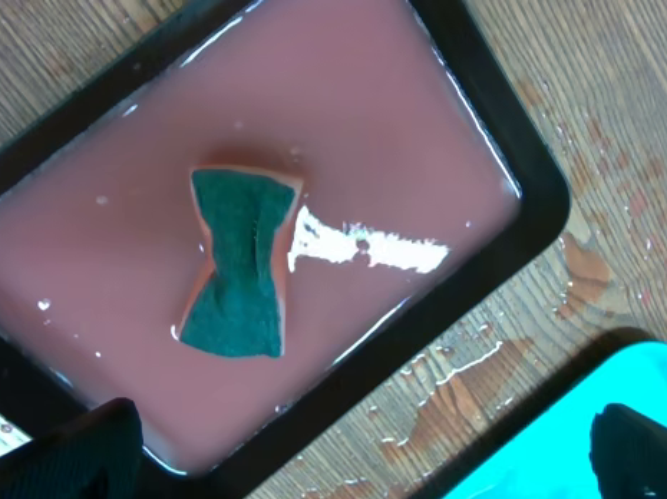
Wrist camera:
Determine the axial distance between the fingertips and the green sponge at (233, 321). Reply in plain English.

Projected onto the approach axis, the distance from the fingertips to the green sponge at (233, 321) comes to 116 mm.

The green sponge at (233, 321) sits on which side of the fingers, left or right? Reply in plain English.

Horizontally, the green sponge at (233, 321) is offset from the gripper to the left.

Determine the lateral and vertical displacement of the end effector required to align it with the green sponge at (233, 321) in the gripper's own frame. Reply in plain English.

Aligning the claw with the green sponge at (233, 321) in the gripper's own frame takes 64 mm left and 53 mm down.

